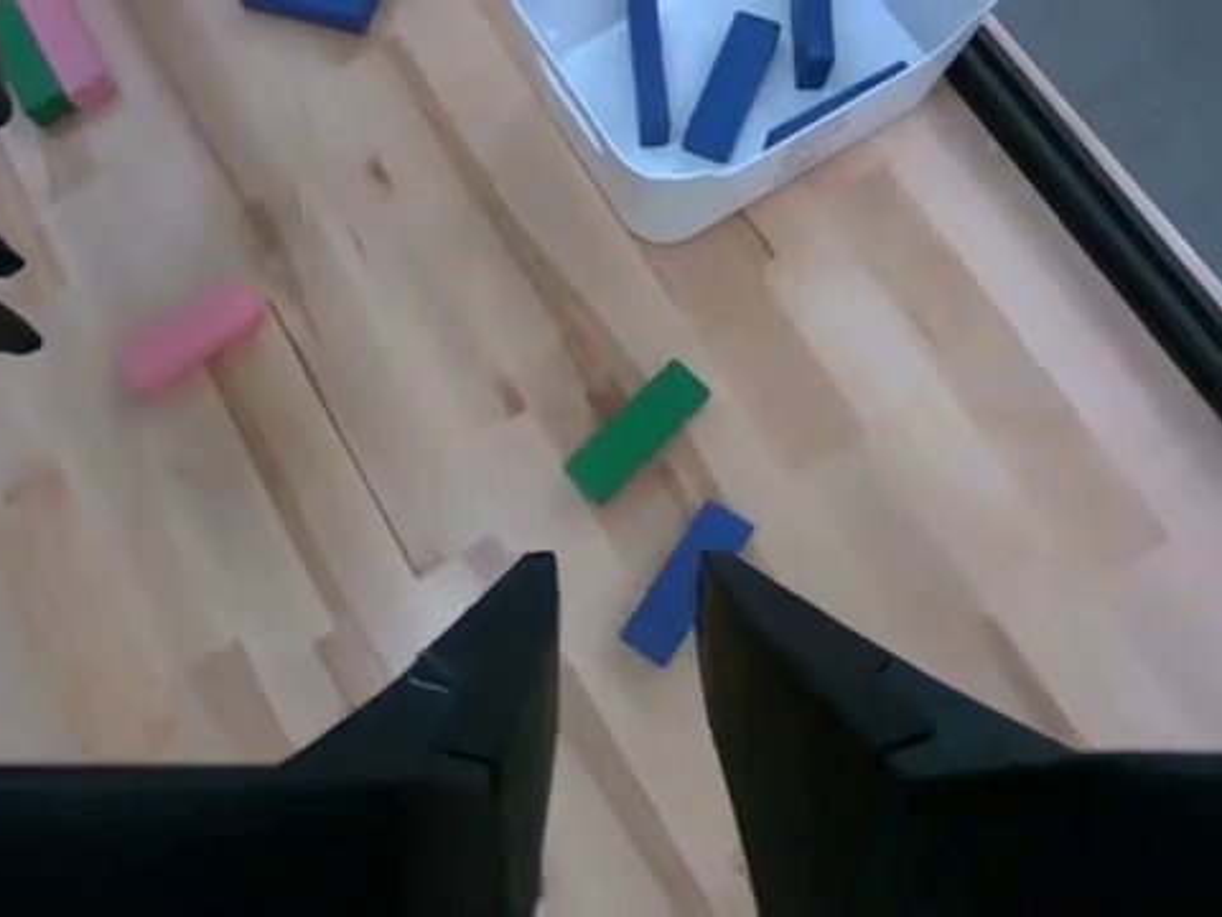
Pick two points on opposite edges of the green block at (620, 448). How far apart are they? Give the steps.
Physical span ≈ 7.3 cm
Endpoints: (580, 487), (694, 378)
Span in pixels = √((694 - 580)² + (487 - 378)²) = 158 px
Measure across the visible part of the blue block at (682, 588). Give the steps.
Physical span ≈ 7.5 cm
Endpoints: (641, 653), (732, 512)
Span in pixels = √((732 - 641)² + (653 - 512)²) = 168 px
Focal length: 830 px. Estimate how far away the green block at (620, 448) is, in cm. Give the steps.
Distance = focal length × physical span / span in pixels = 830 × 7.3 / 158 = 38.3 cm
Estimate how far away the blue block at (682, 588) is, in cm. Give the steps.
Distance = focal length × physical span / span in pixels = 830 × 7.5 / 168 = 37.1 cm
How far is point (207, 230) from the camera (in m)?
0.437
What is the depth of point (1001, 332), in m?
0.394
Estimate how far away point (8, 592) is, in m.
0.405
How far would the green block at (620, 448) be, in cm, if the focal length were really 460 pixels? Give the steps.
Distance = focal length × physical span / span in pixels = 460 × 7.3 / 158 = 21.3 cm
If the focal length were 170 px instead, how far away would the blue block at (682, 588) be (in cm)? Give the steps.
Distance = focal length × physical span / span in pixels = 170 × 7.5 / 168 = 7.6 cm
